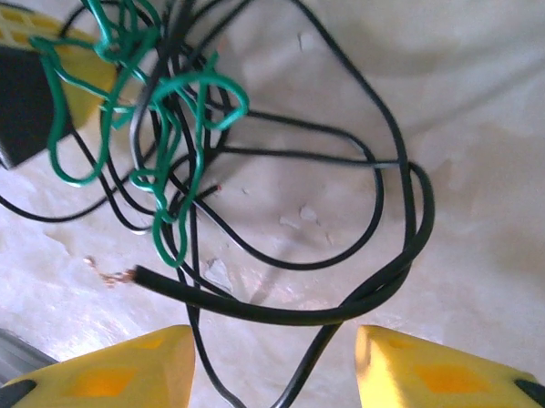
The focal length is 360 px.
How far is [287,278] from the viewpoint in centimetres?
16.5

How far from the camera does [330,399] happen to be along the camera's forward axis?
6.45 inches

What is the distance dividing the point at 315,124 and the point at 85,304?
0.575ft

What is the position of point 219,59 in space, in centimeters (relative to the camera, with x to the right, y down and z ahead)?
(-2.5, -6.7, 16.6)

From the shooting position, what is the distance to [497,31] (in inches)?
4.93

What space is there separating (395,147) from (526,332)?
0.278 feet

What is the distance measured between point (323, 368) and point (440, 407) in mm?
116

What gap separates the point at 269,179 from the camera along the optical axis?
0.536 feet

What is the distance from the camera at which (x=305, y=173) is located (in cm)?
15.7

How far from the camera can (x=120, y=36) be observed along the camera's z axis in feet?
0.536

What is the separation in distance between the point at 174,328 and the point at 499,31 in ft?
0.469

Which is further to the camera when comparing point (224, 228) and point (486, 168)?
point (224, 228)

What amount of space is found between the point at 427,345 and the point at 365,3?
0.126m

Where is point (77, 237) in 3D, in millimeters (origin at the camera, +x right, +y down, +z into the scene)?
(-116, 20, 213)

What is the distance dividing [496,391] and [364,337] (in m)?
0.030

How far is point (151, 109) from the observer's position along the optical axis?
0.177m

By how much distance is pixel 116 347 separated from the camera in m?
0.077

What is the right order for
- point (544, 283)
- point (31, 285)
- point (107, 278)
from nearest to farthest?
point (544, 283) < point (107, 278) < point (31, 285)

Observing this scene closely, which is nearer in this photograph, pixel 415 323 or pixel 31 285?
pixel 415 323

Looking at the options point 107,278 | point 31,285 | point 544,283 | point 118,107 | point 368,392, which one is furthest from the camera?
point 31,285

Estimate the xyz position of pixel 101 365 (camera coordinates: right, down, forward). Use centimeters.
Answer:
(-3.4, 3.2, 7.0)

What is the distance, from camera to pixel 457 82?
0.431 ft
